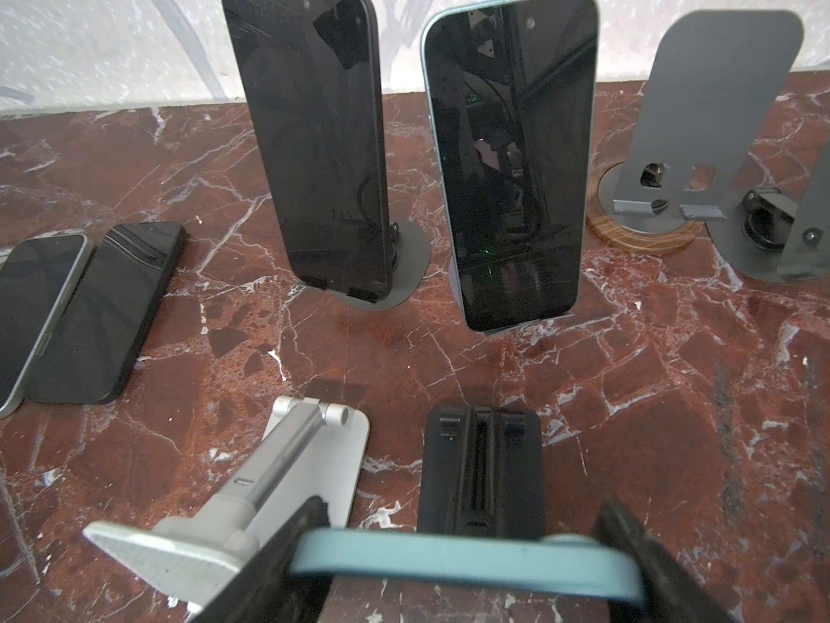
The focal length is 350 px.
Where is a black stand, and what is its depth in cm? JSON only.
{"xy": [480, 463], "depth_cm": 17.0}
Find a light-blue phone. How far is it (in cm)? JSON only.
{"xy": [457, 561], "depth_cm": 6.8}
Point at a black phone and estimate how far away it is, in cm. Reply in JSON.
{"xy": [312, 145], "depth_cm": 17.7}
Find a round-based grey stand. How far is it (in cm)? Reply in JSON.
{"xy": [718, 97], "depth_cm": 19.4}
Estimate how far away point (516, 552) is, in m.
0.069
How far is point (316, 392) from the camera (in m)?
0.241
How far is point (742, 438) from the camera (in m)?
0.207
